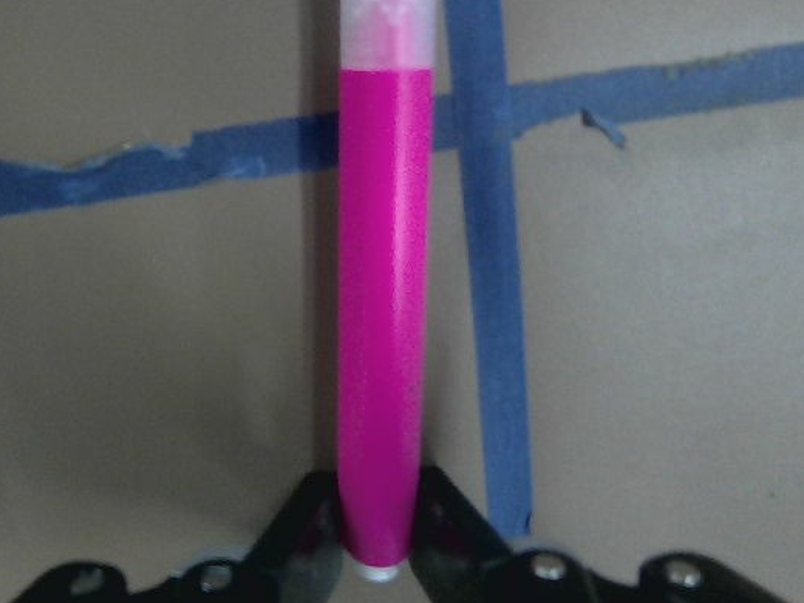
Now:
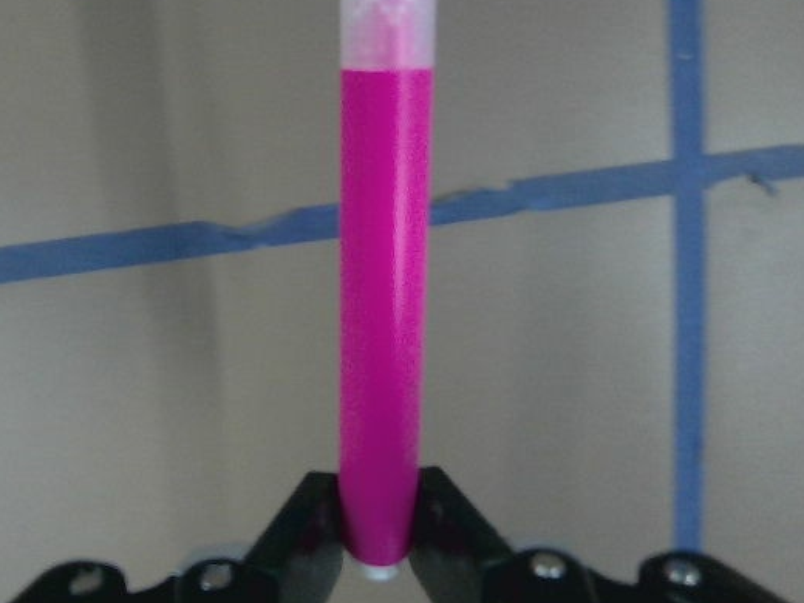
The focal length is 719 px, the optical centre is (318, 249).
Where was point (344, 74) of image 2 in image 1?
moved
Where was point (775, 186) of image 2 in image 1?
[623, 132]
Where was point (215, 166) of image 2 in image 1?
out of view
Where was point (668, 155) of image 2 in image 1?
[450, 86]
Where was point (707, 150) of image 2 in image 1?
[514, 78]
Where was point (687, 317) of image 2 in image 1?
[500, 330]
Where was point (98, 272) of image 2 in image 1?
out of view
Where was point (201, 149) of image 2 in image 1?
out of view
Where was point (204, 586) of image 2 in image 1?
on the gripper
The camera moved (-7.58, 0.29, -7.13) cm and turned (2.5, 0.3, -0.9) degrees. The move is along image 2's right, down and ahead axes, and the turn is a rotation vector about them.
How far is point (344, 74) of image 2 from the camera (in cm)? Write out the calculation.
In image 1: it moved, so can't triangulate
Depth by eye ≈ 11.7 cm
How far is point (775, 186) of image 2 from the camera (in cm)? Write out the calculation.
In image 1: (623, 132)
Lens distortion: small
Corrected for the turn = (623, 132) rotated by (-2.5, -0.3, 0.9) degrees = (618, 169)
Disparity in x = 618 − 775 = -157 px
Pixels from centre = 618 − 318 = 300 px
Depth = (focal length × move right − pixels from centre × move ahead) / disparity = (719 × (-7.58) − 300 × (-7.13)) / (-157) = (-5450.02 − (-2139)) / (-157) = -3311.02 / (-157) = 21.1 cm
